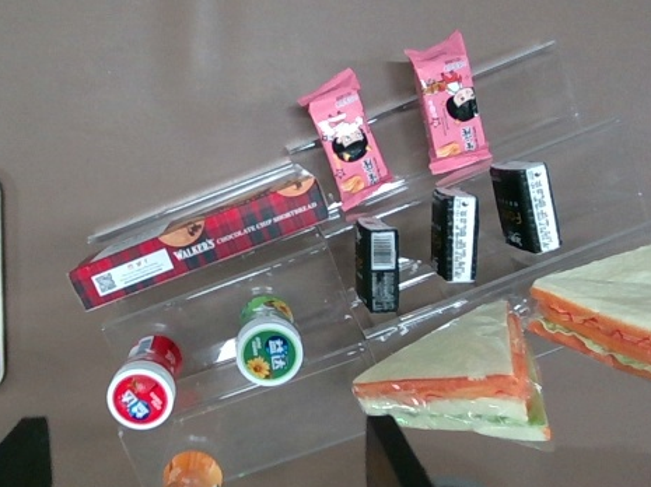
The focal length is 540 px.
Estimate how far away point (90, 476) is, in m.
0.64
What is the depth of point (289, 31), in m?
0.56
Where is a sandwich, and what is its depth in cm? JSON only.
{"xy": [466, 378], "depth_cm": 37.8}
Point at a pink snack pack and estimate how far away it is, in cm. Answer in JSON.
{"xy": [444, 81], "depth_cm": 49.8}
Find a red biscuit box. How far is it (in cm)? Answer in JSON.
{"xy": [149, 259], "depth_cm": 48.2}
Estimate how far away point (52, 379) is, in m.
0.62
